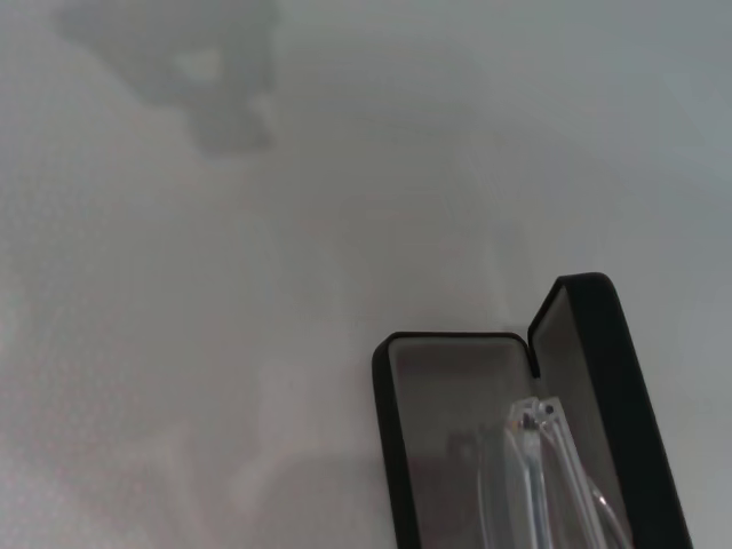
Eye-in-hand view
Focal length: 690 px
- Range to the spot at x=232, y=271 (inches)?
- The range from the camera to the spot at x=232, y=271 is 10.7 in.
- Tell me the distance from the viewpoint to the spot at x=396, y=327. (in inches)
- Looking through the camera, the spot at x=396, y=327 is about 11.2 in away.
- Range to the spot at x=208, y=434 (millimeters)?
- The spot at x=208, y=434 is at a depth of 242 mm.
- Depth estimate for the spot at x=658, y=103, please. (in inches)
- From the viewpoint of this photo, the spot at x=658, y=103 is 16.7 in away.
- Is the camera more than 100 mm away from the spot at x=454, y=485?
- Yep
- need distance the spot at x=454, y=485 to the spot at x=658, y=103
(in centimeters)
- The estimated distance from the spot at x=658, y=103 to the spot at x=454, y=485 is 28.9 cm.
